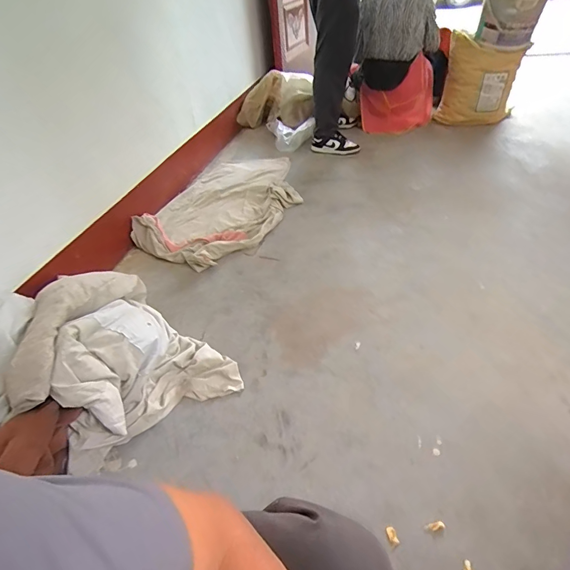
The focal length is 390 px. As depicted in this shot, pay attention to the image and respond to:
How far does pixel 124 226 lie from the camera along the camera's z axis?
58.65 inches

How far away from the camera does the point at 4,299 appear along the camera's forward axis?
2.949 feet

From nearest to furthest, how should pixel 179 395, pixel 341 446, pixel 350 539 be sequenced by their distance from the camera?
pixel 350 539
pixel 341 446
pixel 179 395

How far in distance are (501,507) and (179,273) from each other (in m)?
1.135

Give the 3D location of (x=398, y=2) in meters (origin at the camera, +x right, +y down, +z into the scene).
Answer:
(0.639, -1.584, 2.182)

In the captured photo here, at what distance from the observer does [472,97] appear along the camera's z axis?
91.04 inches

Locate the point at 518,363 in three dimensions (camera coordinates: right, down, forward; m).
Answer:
(0.608, 0.204, 1.011)

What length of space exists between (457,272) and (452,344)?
30.4 centimetres

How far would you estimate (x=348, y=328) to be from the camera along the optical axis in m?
1.165

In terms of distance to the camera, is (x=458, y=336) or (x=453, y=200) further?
(x=453, y=200)

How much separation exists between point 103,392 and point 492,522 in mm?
825

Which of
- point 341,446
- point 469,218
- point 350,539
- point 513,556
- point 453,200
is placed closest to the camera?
point 350,539

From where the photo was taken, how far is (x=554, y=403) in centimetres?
93.7

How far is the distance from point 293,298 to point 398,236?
512 millimetres

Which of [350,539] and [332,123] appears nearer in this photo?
[350,539]

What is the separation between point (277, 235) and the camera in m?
1.576

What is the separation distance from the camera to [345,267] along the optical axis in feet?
4.521

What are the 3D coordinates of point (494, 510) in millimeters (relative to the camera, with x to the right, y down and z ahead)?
(410, 444, 764)

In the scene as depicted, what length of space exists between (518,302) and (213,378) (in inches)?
35.76

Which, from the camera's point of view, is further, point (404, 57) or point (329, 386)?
point (404, 57)

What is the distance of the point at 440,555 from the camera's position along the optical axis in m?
0.727

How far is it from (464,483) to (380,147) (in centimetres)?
193.8

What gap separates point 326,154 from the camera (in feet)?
7.399
